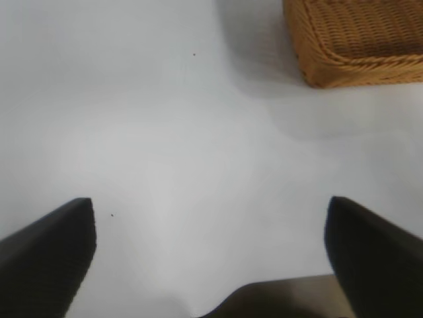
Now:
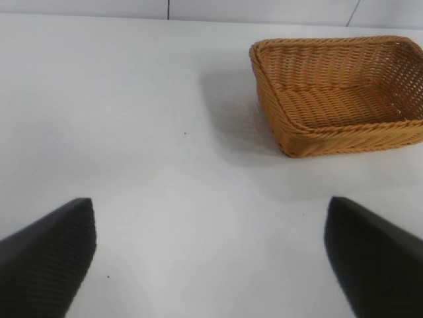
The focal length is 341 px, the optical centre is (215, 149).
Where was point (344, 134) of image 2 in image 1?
[384, 68]
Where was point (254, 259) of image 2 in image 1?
[265, 200]
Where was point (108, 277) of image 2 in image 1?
[112, 215]
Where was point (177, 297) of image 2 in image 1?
[184, 236]
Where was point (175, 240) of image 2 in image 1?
[182, 178]
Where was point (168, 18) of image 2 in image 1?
out of view
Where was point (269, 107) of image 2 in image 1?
[297, 27]
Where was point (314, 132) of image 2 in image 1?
[350, 63]
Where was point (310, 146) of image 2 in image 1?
[340, 78]
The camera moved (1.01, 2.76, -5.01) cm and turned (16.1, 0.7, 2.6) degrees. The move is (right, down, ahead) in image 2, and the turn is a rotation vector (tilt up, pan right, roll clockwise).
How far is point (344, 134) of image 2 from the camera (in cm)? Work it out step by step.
Same point in image 1: (384, 68)
Lens distortion: small
With the camera's turn undone = (384, 68) rotated by (-16.1, -0.7, -2.6) degrees = (372, 158)
Shift in x = 372 - 344 = 28 px
Pixels from centre = 372 - 215 = 157 px
Depth = (focal length * move right - pixels from centre * move ahead) / shift = (341 * 1.01 - 157 * (-5.01)) / 28 = (344.41 - (-786.57)) / 28 = 1130.98 / 28 = 40.4 cm
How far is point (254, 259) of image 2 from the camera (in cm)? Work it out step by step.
Same point in image 1: (265, 200)
Lens distortion: small
With the camera's turn undone = (265, 200) rotated by (-16.1, -0.7, -2.6) degrees = (270, 302)
Shift in y = 302 - 259 = 43 px
Pixels from centre = 302 - 149 = 153 px
Depth = (focal length * move down - pixels from centre * move ahead) / shift = (341 * 2.76 - 153 * (-5.01)) / 43 = (941.16 - (-766.53)) / 43 = 1707.69 / 43 = 39.7 cm
